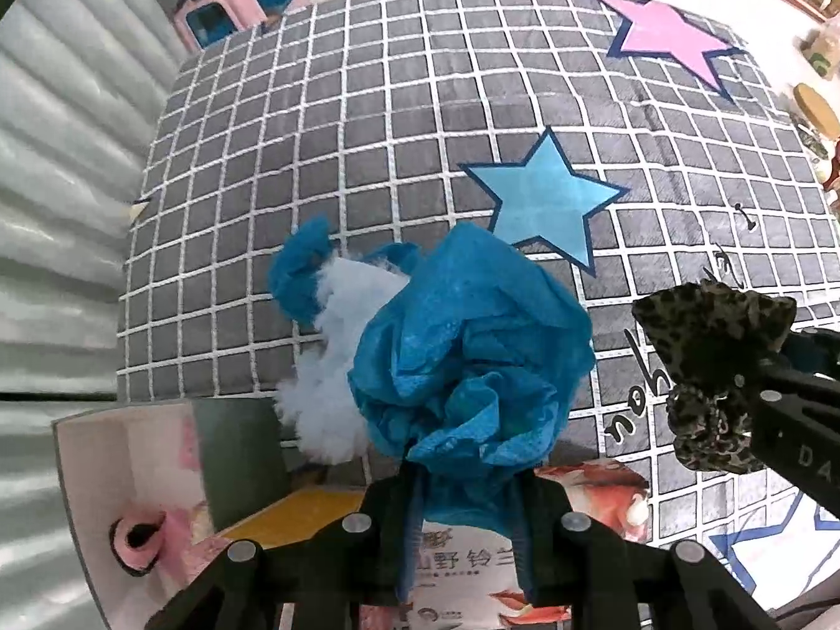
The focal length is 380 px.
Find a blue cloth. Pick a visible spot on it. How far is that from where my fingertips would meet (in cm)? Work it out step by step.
Where the fingertips would meet: at (463, 453), depth ~ 13.1 cm
Blue cloth: at (471, 363), depth ~ 9.5 cm
Ahead = object depth - fingertip depth = 9.5 - 13.1 = -3.6 cm
Right of the fingertips ~ 0.2 cm
Down from the fingertips ~ -3.2 cm
Straight-line distance = sqrt(ahead**2 + right**2 + down**2) = sqrt((-3.6)**2 + 0.2**2 + (-3.2)**2) = 4.8 cm
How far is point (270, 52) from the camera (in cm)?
29.7
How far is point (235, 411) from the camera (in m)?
0.21
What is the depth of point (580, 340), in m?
0.10
